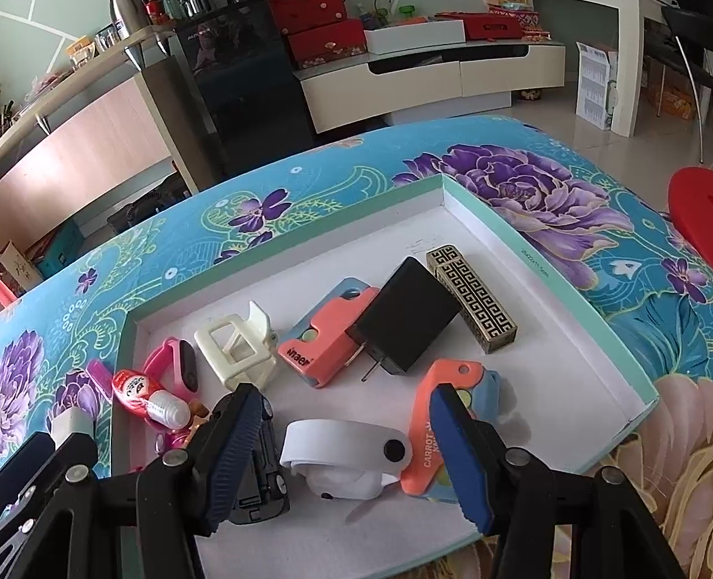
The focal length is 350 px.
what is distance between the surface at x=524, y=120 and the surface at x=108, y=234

The surface at x=524, y=120 and the surface at x=108, y=234 sit about 204.8cm from each other.

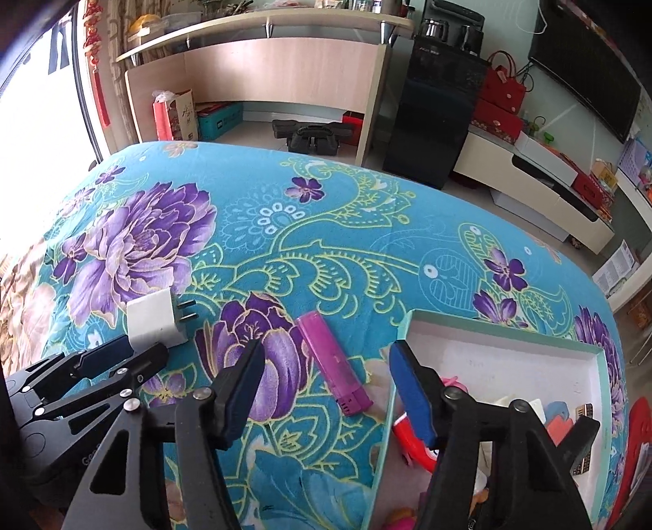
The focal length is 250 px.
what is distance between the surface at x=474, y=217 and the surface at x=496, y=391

The surface at x=474, y=217 and the surface at x=496, y=391 sit about 21.7cm from each other.

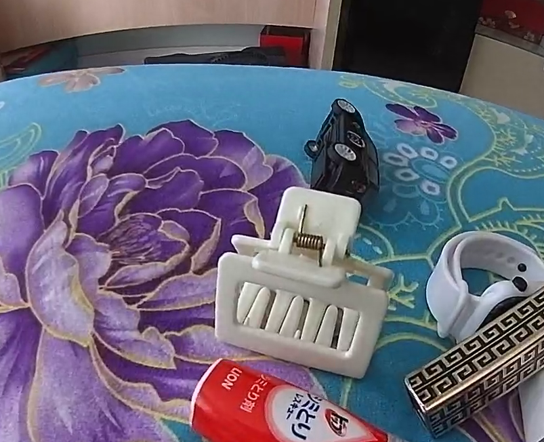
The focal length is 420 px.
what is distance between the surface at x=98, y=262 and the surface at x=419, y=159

The surface at x=98, y=262 and the surface at x=419, y=159 sit about 17.4cm from each other.

